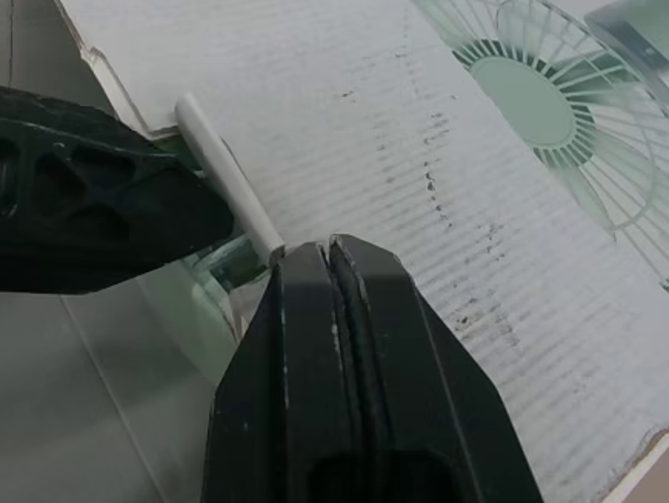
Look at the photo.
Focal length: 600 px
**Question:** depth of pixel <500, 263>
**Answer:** 11.7 cm.

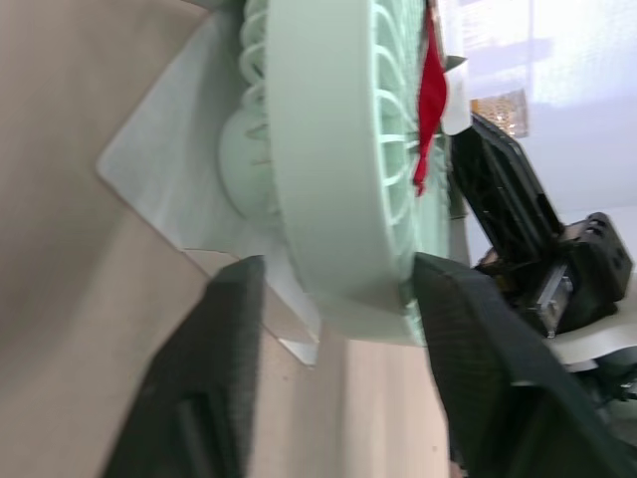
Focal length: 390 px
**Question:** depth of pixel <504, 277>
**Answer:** 17.7 cm.

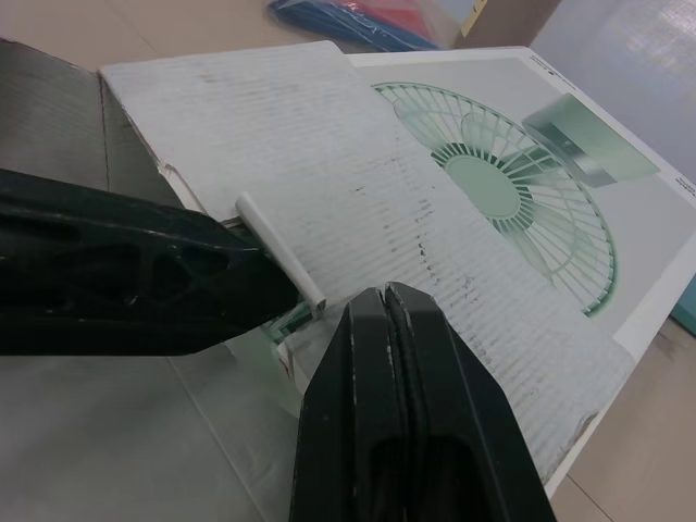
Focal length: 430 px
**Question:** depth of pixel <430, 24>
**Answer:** 38.1 cm.

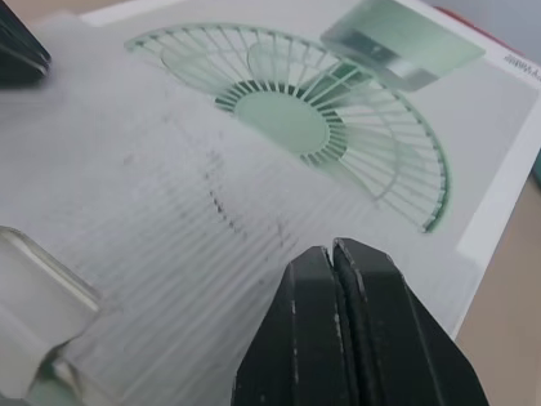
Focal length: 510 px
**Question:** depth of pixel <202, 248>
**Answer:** 10.9 cm.

